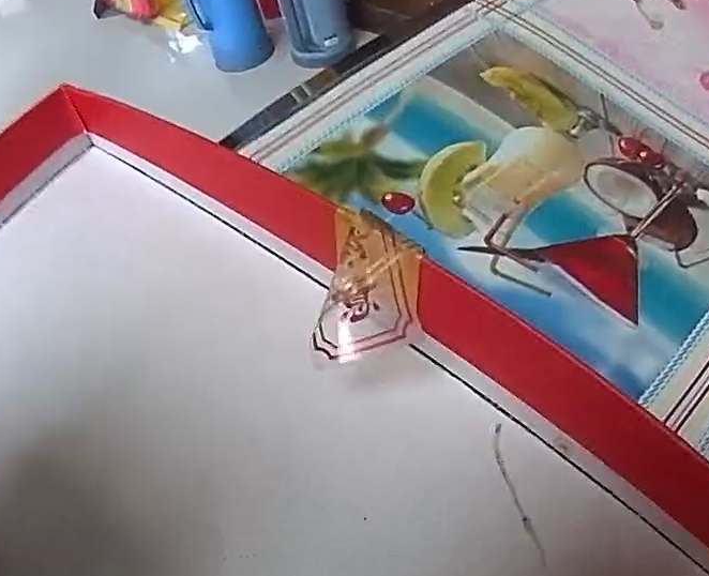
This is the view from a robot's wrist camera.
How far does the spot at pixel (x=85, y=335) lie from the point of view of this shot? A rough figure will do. 7 in
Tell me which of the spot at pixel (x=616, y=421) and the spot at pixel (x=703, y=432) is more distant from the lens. the spot at pixel (x=703, y=432)
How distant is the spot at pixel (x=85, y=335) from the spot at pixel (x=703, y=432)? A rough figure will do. 7 in
